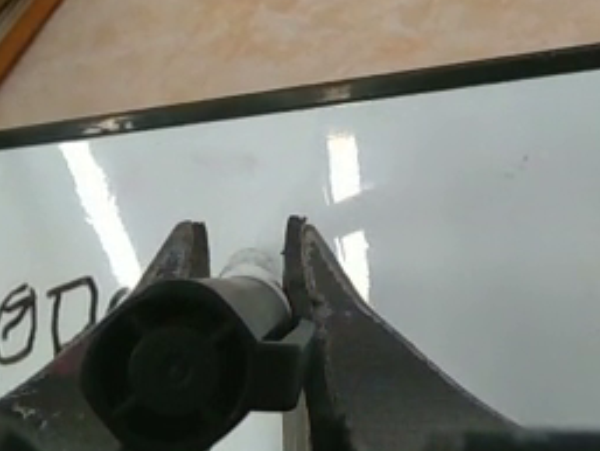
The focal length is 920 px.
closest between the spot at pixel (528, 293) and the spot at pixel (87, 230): The spot at pixel (528, 293)
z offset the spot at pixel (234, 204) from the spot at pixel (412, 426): 155 mm
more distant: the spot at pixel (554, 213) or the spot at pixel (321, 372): The spot at pixel (554, 213)
